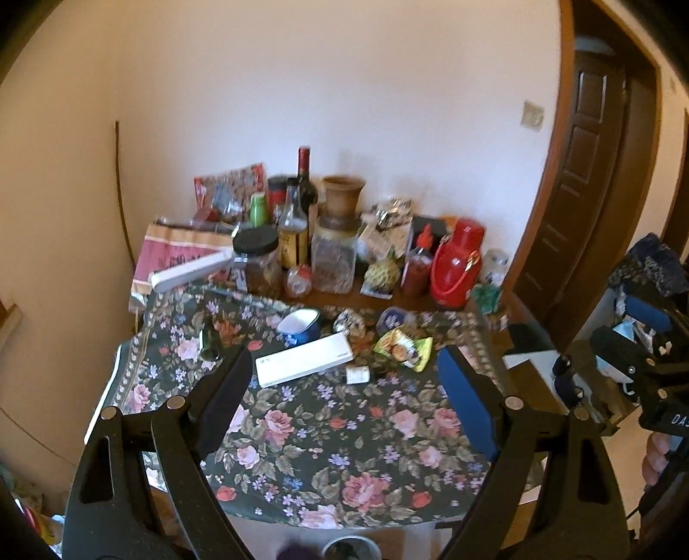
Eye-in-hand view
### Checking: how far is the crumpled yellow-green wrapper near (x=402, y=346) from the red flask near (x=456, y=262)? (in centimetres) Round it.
Approx. 20 centimetres.

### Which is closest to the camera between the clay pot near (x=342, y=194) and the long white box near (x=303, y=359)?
The long white box.

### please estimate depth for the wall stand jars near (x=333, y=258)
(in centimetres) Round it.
Approx. 55 centimetres.

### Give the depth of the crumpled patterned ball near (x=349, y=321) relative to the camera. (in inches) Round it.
Approx. 18 inches.

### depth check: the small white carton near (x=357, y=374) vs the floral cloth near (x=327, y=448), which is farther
The small white carton.

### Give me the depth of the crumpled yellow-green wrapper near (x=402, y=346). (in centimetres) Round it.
Approx. 45 centimetres.

